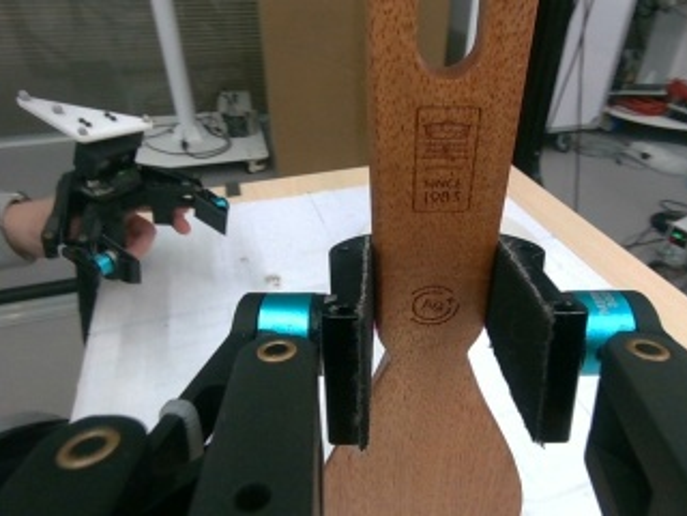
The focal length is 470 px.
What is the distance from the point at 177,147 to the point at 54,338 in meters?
1.10

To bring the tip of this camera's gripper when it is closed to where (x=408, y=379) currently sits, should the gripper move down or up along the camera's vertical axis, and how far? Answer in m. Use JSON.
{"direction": "down", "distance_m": 0.020}

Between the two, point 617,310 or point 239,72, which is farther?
point 239,72

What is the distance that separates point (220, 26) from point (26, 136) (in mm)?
1100

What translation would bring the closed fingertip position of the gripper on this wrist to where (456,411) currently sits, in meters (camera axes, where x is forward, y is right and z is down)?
(0.000, 0.009, 0.029)

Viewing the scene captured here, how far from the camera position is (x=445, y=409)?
111 mm

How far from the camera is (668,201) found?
1937 mm

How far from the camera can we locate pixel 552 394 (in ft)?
0.24

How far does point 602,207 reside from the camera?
1.91 metres

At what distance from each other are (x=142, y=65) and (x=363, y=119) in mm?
1211

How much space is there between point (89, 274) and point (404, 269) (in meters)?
0.50

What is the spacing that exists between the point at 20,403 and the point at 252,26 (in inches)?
76.16

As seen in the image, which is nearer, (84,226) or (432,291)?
(432,291)

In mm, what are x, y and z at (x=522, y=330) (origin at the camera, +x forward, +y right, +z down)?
(81, 32, 13)

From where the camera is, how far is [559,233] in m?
0.58

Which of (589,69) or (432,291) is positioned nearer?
(432,291)

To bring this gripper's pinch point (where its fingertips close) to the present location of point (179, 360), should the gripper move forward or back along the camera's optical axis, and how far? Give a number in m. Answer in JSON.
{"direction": "forward", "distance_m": 0.295}

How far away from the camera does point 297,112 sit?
6.328ft

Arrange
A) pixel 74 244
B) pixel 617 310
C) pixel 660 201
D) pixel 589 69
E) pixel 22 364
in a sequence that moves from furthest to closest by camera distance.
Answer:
1. pixel 589 69
2. pixel 660 201
3. pixel 22 364
4. pixel 74 244
5. pixel 617 310

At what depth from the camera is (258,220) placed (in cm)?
59.1

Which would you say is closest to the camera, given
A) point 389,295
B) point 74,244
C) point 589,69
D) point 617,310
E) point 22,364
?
point 617,310

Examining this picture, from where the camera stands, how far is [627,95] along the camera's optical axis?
2473 millimetres

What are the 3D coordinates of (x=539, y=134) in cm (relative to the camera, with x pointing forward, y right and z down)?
(145.6, 63.6, -40.0)

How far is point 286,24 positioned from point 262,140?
1.915 ft

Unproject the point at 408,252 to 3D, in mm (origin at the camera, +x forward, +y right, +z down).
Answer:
(95, 14, -1)

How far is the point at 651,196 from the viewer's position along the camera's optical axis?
1964 millimetres

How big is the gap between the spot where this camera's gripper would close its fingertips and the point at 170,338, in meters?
0.37
